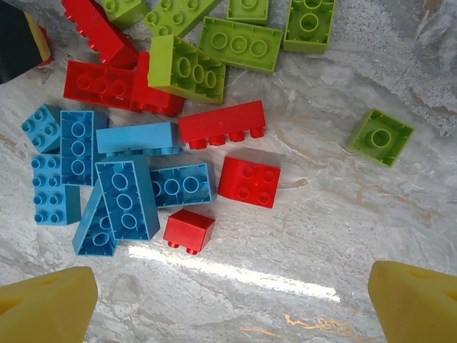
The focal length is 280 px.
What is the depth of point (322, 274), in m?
0.23
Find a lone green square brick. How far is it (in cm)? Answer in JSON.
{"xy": [380, 136], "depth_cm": 20.0}
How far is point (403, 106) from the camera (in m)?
0.21
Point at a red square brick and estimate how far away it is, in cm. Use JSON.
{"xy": [249, 181], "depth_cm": 21.6}
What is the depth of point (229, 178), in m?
0.22
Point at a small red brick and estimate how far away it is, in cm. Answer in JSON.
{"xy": [188, 231], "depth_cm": 21.3}
